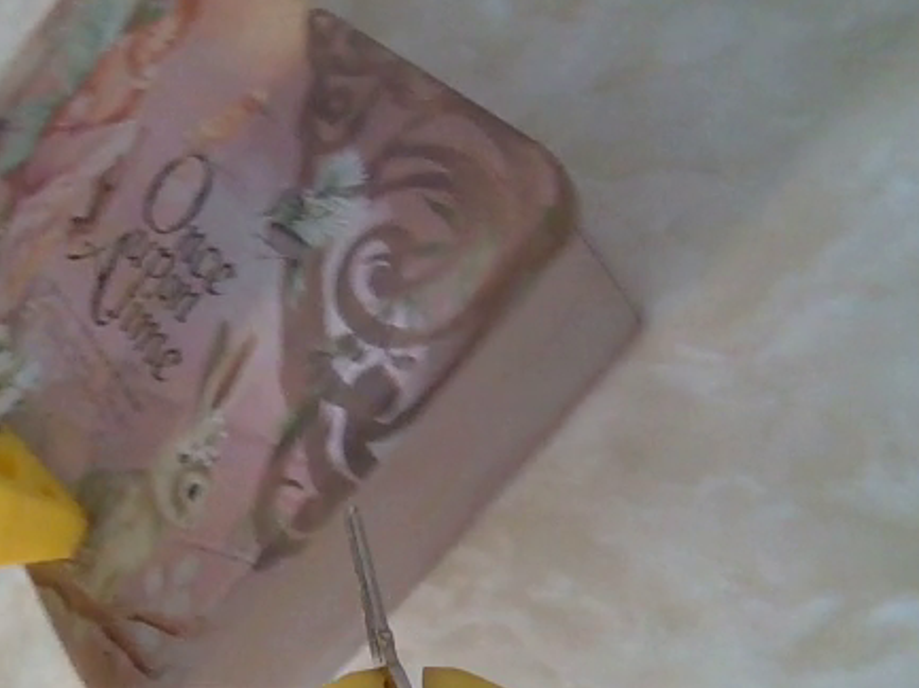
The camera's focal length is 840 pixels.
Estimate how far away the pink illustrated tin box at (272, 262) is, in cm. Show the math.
Real size: about 17.6 cm
Edge pixels: (33, 580), (419, 69)
Size in pixels = sqrt((419 - 33)^2 + (580 - 69)^2) = 640 px
Distance = focal length * real size / size in pixels = 840 * 17.6 / 640 = 23.1 cm
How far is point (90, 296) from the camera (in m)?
0.26
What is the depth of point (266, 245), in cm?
22.7
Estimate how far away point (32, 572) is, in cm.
23.6
